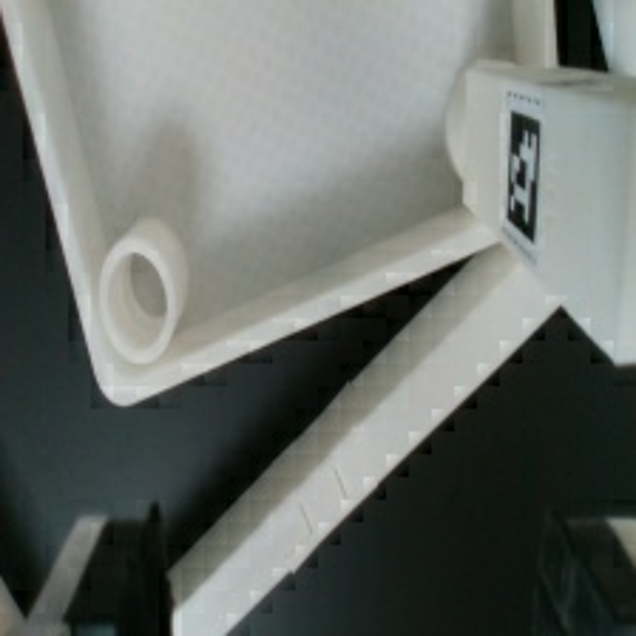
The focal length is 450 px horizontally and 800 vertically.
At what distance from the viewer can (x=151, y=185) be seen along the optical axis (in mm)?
215

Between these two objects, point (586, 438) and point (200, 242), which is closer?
point (200, 242)

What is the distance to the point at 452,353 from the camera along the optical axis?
208 millimetres

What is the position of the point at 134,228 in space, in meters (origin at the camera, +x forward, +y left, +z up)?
(0.205, 0.085, 0.022)

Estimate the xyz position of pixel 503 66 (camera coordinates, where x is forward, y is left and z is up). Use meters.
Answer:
(0.178, -0.072, 0.055)

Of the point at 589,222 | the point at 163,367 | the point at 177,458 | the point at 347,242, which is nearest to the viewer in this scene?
the point at 589,222

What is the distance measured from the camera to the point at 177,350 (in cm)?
20.8

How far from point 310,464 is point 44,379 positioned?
0.143 meters

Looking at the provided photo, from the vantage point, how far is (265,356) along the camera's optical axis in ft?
0.776

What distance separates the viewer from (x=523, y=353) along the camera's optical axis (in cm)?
23.9

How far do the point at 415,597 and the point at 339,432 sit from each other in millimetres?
90

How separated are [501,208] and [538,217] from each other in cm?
2.7

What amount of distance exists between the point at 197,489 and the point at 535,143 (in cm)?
19.5

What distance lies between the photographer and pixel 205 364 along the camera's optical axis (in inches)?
7.97

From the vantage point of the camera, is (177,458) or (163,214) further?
(177,458)

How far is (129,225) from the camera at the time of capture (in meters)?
0.218

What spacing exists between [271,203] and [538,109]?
124mm

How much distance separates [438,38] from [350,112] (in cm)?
4.4

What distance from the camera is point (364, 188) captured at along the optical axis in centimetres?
21.9

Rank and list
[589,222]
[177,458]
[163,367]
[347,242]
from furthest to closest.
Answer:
[177,458] > [347,242] > [163,367] > [589,222]

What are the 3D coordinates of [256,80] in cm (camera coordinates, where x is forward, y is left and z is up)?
(20.9, 3.0, 6.1)

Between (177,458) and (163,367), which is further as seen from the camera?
(177,458)

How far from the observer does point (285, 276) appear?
8.91 inches
